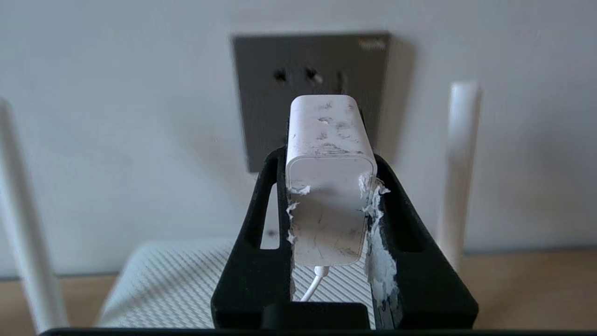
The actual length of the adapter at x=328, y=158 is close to 0.07m.
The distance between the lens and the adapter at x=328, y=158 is 0.10m.
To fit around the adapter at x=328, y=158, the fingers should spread 0.03m.
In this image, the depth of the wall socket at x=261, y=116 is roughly 0.19m.
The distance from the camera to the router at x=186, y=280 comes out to 0.24m.
